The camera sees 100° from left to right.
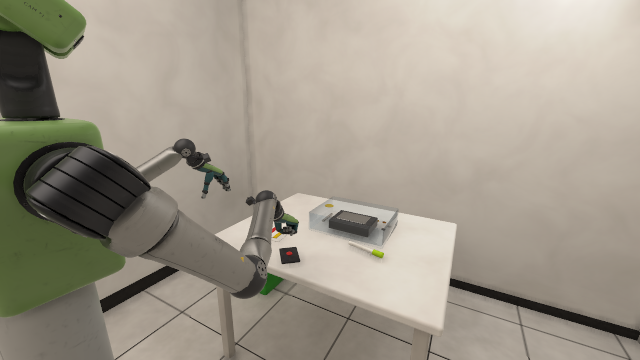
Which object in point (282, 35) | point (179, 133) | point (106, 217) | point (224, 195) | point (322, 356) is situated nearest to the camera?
point (106, 217)

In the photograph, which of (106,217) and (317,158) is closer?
(106,217)

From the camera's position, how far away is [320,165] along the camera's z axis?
244.8cm

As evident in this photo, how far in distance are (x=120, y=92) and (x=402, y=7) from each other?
193.5 centimetres

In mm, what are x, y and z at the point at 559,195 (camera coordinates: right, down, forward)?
(1483, 96, 1673)

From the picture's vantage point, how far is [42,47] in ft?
1.486

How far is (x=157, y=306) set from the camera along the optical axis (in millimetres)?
1866

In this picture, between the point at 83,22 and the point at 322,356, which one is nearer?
the point at 83,22

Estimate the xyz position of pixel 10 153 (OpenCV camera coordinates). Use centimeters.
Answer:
(-41.4, -3.5, 36.1)

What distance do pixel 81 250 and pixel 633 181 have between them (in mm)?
2386

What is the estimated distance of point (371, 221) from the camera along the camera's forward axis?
55.18 inches

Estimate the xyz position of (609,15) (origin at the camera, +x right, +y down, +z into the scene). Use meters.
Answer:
(1.501, -0.853, 1.401)

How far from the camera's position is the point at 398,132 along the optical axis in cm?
205.0

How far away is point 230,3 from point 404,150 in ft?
6.403

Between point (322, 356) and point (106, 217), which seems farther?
point (322, 356)

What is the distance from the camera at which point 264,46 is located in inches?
95.96

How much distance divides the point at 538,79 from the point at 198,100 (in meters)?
2.362

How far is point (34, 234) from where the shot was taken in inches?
15.47

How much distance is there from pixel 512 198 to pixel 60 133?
2.180 metres

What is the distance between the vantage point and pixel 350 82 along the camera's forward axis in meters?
2.137

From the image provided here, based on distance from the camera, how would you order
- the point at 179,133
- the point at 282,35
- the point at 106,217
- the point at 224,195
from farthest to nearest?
the point at 224,195, the point at 282,35, the point at 179,133, the point at 106,217

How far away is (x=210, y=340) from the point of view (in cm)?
160.6

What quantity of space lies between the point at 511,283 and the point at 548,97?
1264mm
